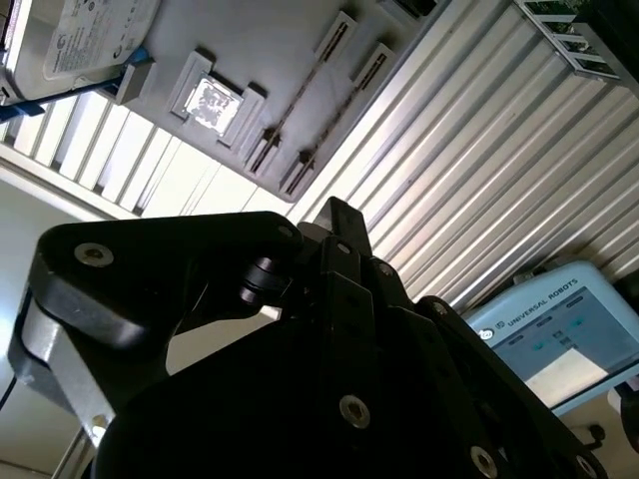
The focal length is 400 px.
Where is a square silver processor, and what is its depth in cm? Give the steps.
Pixel: (212, 104)
Edges: (193, 92), (233, 118)
Apparent span = sqrt((233 - 193)^2 + (118 - 92)^2) = 48 px
Real span ≈ 3.6 cm
Distance from the camera = focal length * real span / apparent span = 400 * 3.6 / 48 = 30.0 cm
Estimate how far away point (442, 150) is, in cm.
35.7
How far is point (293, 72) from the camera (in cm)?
31.5
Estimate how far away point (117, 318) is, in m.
0.07
